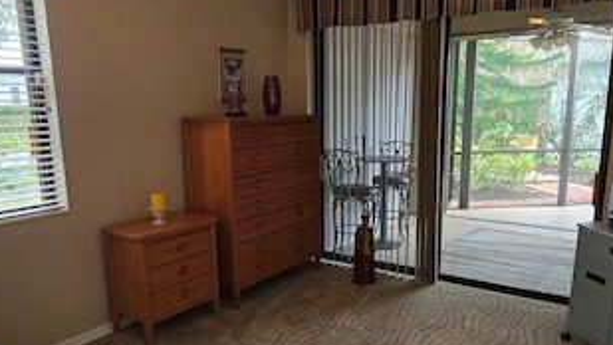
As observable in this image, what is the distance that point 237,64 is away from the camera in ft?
12.5

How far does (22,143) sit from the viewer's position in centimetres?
271

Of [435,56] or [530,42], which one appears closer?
[435,56]

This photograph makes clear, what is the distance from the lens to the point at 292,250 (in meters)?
3.93

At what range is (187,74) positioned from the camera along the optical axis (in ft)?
11.3

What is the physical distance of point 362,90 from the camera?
159 inches

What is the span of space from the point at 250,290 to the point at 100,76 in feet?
5.86

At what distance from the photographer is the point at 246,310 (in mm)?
3366

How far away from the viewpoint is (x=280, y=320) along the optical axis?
10.5 feet

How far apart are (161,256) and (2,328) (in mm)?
842

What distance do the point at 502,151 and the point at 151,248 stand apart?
450cm

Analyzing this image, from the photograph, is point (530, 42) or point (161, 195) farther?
point (530, 42)

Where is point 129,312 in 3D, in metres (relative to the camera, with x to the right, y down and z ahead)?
(-1.04, 0.84, 2.96)

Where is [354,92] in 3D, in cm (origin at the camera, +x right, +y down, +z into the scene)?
(40, -64, 408)

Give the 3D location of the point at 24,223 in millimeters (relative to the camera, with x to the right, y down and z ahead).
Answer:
(-1455, 274, 2667)

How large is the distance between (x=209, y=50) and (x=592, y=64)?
3884 mm

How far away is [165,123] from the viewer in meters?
3.34

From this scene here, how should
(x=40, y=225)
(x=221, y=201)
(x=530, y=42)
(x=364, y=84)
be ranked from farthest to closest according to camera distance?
(x=530, y=42)
(x=364, y=84)
(x=221, y=201)
(x=40, y=225)

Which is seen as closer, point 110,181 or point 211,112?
point 110,181

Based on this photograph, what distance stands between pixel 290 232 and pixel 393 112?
4.09 ft

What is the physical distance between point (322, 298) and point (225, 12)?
85.4 inches

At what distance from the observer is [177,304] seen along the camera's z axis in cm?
301

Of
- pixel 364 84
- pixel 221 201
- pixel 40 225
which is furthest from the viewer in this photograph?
pixel 364 84
